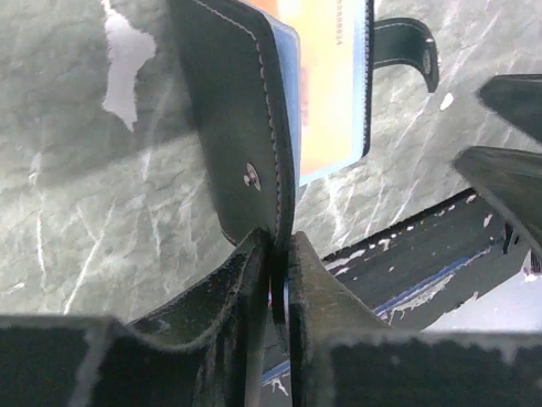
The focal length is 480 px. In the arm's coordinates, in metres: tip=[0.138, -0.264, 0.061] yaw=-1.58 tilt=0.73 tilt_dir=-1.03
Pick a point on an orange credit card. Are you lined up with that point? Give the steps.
Orange credit card: at (323, 45)
Going straight down, the gripper lands at: (207, 175)
Offset right in the picture ≈ 0.050 m
Offset up in the picture ≈ 0.042 m
Picture right, in the arm's axes = (cos(yaw), sin(yaw)) = (cos(-1.58), sin(-1.58)) = (-0.009, -1.000)
Picture up, in the arm's axes = (-sin(yaw), cos(yaw)) = (1.000, -0.009)
Move = offset right × picture right + offset up × picture up = 0.050 × (-0.009, -1.000) + 0.042 × (1.000, -0.009) = (0.042, -0.050) m
New position = tip + move = (0.138, -0.264) + (0.042, -0.050) = (0.180, -0.314) m
Length of the move = √(0.042² + (-0.050)²) = 0.065 m
Lined up (within 0.02 m)? 0.065 ≥ 0.02, so no
